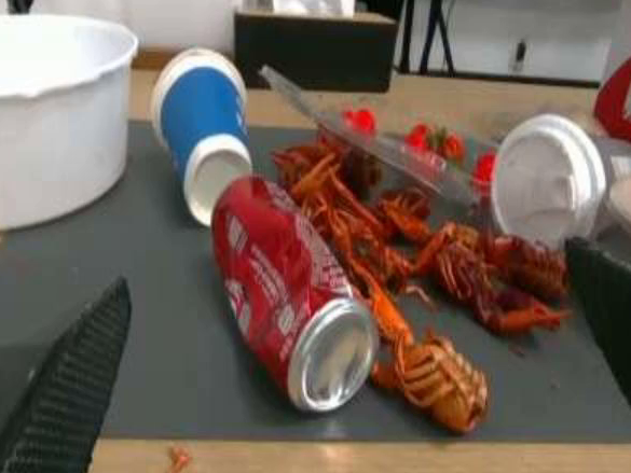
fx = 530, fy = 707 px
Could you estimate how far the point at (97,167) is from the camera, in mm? I'd estimate 436 mm.
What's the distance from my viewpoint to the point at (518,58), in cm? 299.5 cm, roughly.
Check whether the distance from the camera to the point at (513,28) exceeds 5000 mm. No
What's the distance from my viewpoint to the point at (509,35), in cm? Around 294.1 cm.
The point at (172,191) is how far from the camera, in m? 0.480 m.
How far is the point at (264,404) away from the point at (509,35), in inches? I get 118.6 in.
